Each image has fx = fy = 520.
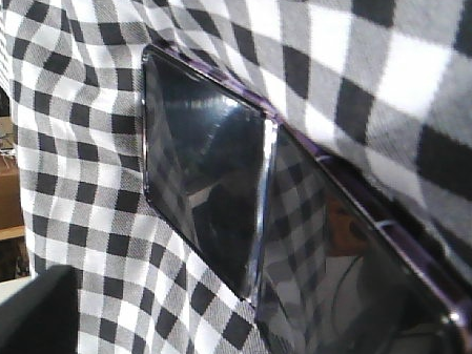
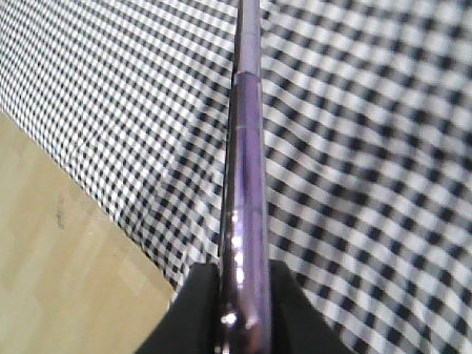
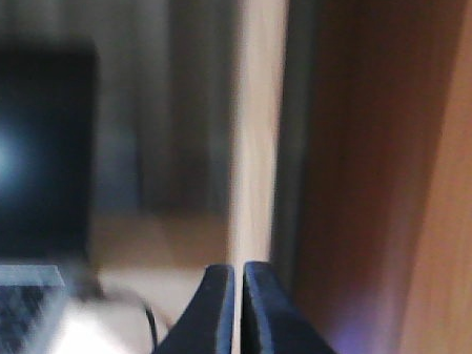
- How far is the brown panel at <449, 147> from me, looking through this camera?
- ~0.325m
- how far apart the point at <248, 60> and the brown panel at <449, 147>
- ~0.140m
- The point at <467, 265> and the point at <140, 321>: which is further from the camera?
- The point at <140, 321>
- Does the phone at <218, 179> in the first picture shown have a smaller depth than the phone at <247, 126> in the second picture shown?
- No
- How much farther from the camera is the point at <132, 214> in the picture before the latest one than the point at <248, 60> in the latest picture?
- 0.421m
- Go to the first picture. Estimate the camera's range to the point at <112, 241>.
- ~0.241m
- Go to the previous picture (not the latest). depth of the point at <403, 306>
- ~0.372m
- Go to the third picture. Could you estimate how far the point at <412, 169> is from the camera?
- ~0.373m
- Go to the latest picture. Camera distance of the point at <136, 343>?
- ~0.393m
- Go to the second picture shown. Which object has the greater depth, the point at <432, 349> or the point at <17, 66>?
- The point at <17, 66>
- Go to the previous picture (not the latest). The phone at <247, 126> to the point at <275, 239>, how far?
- ~0.293m
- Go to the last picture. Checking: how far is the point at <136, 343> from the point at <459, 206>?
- ~0.247m
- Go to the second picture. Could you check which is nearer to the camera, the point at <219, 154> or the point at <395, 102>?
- The point at <395, 102>
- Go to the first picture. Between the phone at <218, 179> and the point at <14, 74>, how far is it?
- ~0.126m
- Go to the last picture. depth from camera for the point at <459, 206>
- ~0.317m
